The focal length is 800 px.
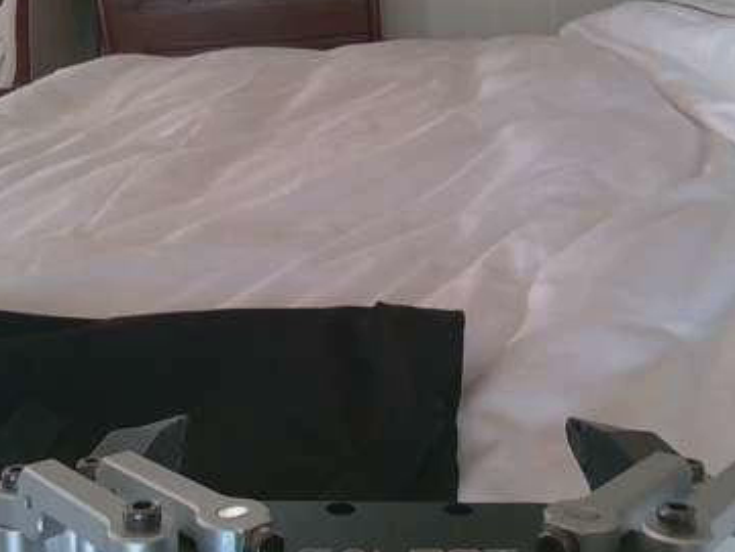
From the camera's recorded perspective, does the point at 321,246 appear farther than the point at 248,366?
Yes

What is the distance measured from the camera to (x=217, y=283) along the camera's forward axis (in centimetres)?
58.0

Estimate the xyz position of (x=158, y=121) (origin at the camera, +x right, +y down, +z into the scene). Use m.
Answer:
(-0.286, -0.211, 1.079)

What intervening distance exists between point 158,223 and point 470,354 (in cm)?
34.8

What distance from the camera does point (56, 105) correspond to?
4.497 feet

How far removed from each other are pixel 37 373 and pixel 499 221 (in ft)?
1.24

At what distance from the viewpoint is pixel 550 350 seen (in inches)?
18.00

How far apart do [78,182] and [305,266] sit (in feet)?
1.13

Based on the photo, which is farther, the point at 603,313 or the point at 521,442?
the point at 603,313

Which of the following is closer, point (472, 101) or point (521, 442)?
point (521, 442)

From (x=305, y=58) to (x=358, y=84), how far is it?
369 millimetres

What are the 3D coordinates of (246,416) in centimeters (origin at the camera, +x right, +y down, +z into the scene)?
(-6.1, 7.0, 40.4)

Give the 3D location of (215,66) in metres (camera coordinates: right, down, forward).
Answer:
(-0.286, -0.394, 1.483)

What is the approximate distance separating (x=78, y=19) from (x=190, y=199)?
2.93 metres

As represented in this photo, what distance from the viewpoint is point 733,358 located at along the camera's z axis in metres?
0.43

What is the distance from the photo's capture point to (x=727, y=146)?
827mm

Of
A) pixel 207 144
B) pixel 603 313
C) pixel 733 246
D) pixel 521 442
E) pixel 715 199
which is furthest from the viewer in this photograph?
pixel 207 144

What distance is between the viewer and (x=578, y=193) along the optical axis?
69.5 centimetres

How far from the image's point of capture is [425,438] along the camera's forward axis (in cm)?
37.1

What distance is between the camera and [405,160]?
2.676 feet

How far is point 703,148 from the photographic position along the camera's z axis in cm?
80.8

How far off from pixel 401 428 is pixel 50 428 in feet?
0.54

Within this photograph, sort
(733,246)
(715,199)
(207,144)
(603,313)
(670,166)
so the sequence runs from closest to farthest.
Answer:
1. (603,313)
2. (733,246)
3. (715,199)
4. (670,166)
5. (207,144)
